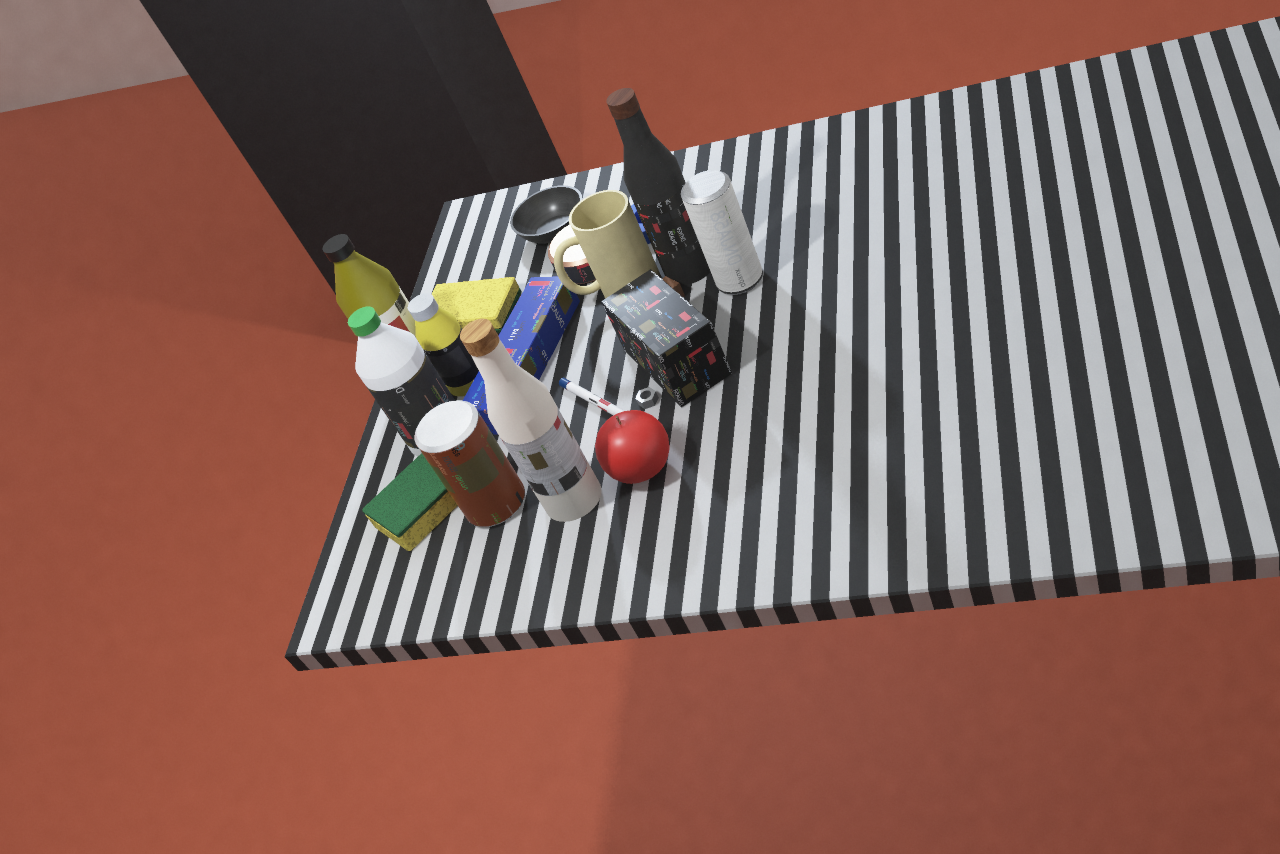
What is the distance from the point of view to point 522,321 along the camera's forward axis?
4.740ft

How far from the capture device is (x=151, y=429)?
317.5cm

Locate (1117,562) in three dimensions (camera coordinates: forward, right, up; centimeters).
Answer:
(103.2, 37.7, -10.7)

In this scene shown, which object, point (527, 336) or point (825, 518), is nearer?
point (825, 518)

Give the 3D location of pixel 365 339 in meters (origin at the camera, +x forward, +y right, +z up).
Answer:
(1.312, -0.276, 0.088)

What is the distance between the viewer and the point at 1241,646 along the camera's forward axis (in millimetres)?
1862

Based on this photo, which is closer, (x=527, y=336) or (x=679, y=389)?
(x=679, y=389)

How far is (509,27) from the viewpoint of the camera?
157.63 inches

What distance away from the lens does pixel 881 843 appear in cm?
184.5

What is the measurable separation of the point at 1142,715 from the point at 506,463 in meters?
1.078

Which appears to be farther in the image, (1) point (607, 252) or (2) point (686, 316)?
(1) point (607, 252)

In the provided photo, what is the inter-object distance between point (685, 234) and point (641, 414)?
0.260 meters

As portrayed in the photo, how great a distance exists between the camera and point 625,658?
7.279ft

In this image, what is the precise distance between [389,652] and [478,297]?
0.467 m

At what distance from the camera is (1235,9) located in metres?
2.856

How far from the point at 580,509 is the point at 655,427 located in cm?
10.9

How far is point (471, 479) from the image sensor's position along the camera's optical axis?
124.6cm
